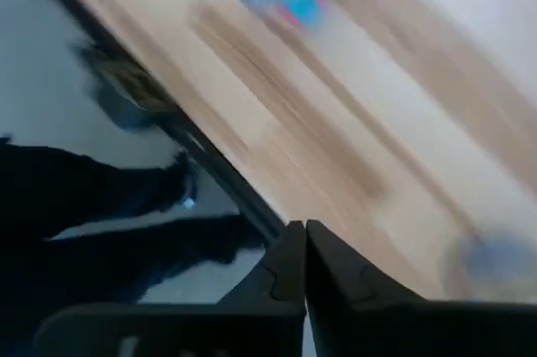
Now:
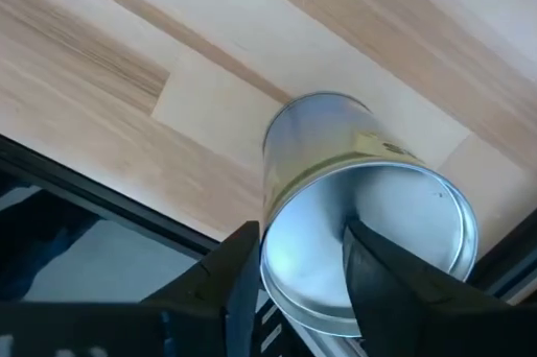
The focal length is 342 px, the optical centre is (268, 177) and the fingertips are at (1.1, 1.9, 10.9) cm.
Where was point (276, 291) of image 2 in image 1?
out of view
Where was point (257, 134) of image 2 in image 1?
[437, 254]
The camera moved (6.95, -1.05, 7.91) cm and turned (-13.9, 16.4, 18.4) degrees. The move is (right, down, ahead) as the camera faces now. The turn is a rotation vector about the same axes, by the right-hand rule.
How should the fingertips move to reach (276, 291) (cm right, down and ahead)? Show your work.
Same point in image 1: out of view, so can't triangulate
Estimated depth: about 11.0 cm
Right of the camera = (x - centre x) * depth / focal length = (276 - 268) * 11.0 / 342 = 0.3 cm
Down from the camera = (y - centre y) * depth / focal length = (291 - 177) * 11.0 / 342 = 3.7 cm
From the fingertips = (right, down, depth) - fingertips = (0.3, 3.7, 11.0) - (1.1, 1.9, 10.9) = (-0.8, 1.8, 0.1) cm
Would closing now pinch that exact spot? maybe
